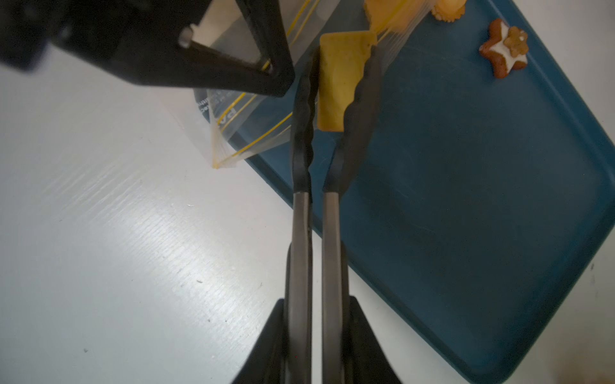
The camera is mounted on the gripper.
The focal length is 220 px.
[INFO] lateral correction for the brown iced star cookie at (504, 50): Right by 17.9 cm
[INFO] the blue tray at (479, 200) distance from fingertips: 20.4 cm
[INFO] depth of the brown iced star cookie at (504, 50): 20.1 cm
